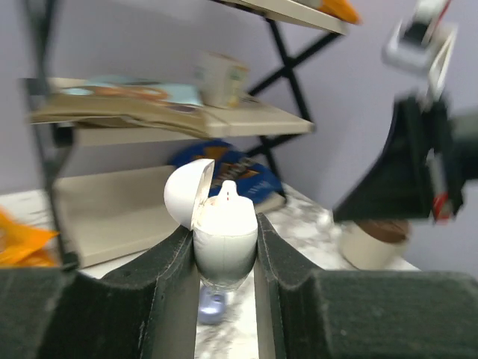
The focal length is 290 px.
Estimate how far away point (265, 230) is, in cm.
11.2
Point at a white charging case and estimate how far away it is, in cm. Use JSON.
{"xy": [222, 221], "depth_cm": 10.6}
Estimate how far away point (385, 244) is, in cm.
55.9
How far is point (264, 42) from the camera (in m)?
0.81
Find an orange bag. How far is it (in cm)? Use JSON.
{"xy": [22, 242], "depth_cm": 42.1}
